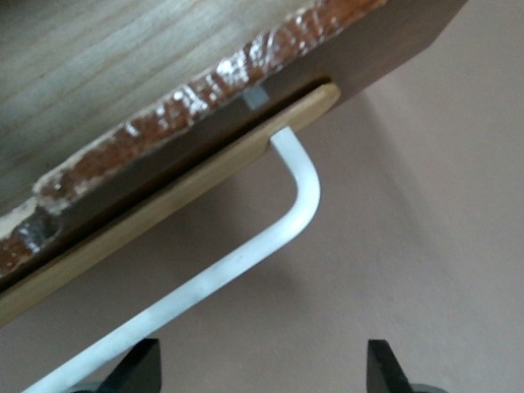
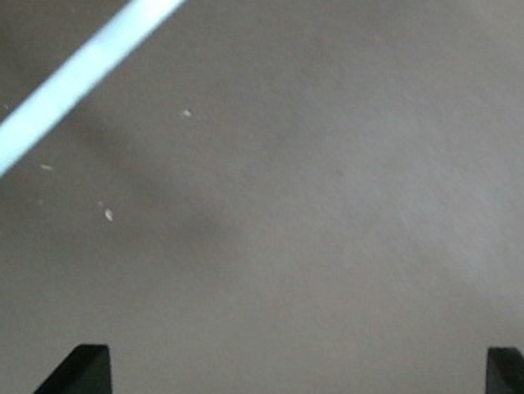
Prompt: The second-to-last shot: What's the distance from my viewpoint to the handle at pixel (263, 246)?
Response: Approximately 0.119 meters

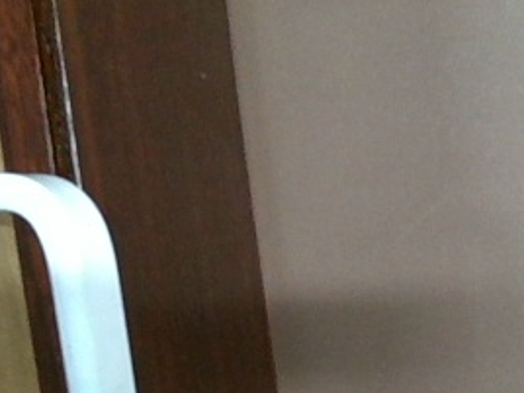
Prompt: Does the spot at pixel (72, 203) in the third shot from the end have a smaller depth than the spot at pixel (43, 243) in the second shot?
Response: Yes

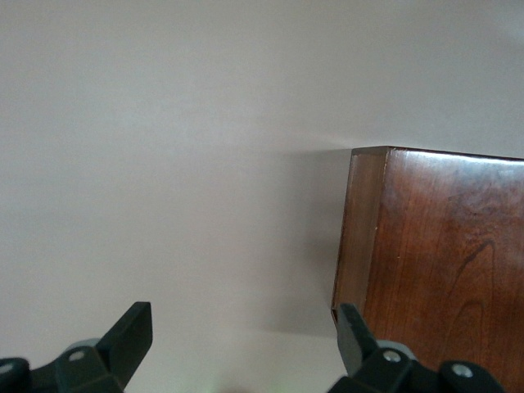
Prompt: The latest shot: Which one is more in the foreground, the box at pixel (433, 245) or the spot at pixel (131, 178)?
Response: The box at pixel (433, 245)

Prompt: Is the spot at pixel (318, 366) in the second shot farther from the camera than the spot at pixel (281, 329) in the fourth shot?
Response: No

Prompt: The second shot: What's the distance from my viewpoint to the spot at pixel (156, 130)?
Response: Approximately 0.285 meters

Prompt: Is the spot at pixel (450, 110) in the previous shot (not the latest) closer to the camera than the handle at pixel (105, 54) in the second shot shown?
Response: No

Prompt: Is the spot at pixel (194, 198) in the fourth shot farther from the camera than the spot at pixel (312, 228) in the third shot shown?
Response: Yes

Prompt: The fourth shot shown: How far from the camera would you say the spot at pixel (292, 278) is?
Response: Approximately 0.677 meters

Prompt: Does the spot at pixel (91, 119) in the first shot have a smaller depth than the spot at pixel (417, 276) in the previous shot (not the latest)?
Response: Yes

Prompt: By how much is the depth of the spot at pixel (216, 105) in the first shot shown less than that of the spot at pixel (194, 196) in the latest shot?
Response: 0.577 meters

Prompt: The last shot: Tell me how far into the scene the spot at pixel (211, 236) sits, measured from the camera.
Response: Approximately 0.674 meters

